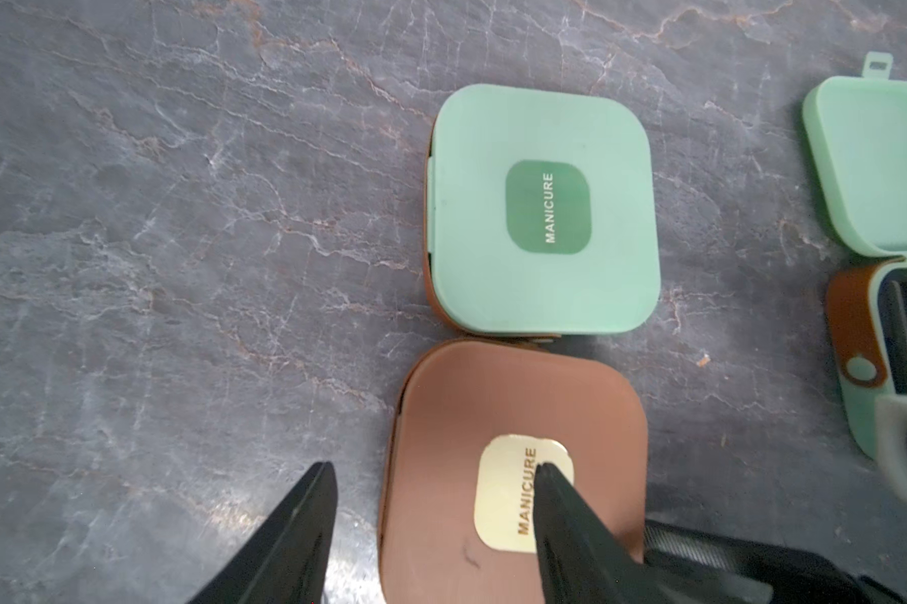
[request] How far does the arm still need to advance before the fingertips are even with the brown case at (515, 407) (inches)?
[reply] About 1.6 in along the axis.
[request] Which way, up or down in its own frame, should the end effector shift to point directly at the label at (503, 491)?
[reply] Move the gripper down.
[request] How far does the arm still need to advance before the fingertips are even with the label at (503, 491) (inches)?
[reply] About 0.9 in along the axis.
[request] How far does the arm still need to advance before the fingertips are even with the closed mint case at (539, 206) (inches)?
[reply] About 3.5 in along the axis.
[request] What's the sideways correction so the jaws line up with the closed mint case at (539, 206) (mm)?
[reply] It comes to 48 mm to the right.
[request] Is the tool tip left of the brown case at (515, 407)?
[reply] Yes.
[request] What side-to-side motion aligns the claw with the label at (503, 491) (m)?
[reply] Probably 0.028 m to the right.
